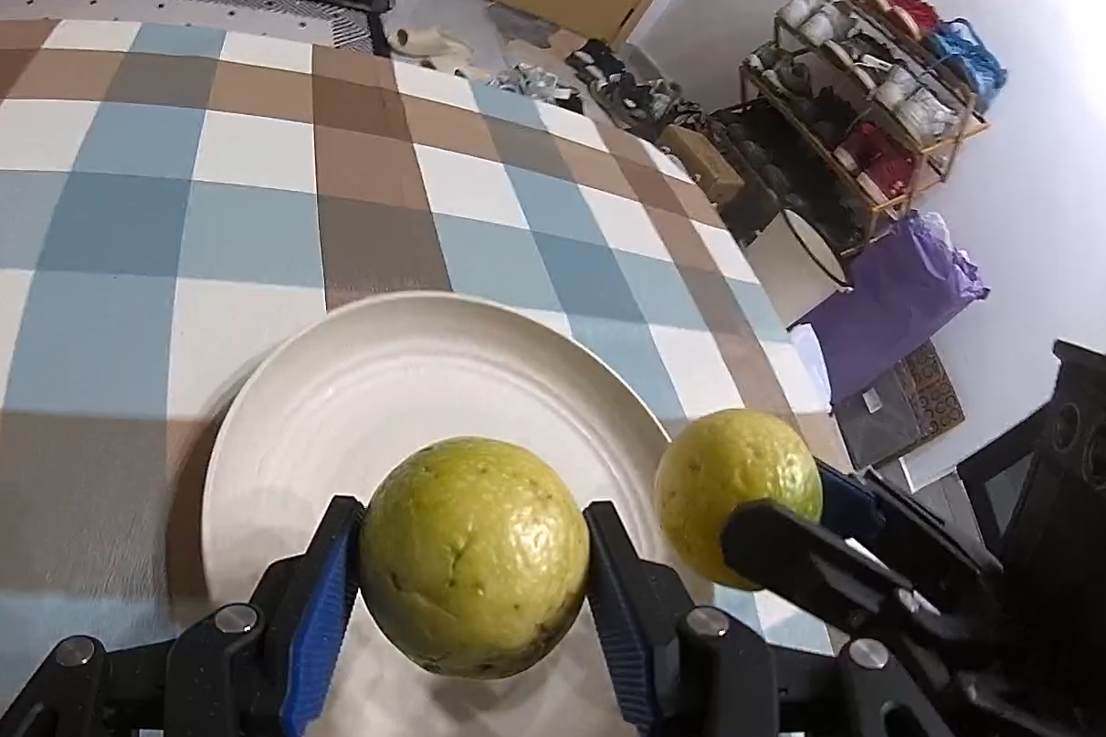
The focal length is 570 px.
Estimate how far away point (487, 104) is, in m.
0.464
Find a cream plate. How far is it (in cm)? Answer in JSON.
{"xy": [394, 373], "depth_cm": 25.1}
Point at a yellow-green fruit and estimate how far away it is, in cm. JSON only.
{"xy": [475, 542], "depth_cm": 10.0}
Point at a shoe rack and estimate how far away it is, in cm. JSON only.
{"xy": [936, 159], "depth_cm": 120.0}
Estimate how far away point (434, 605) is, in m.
0.098
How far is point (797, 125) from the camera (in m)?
1.473
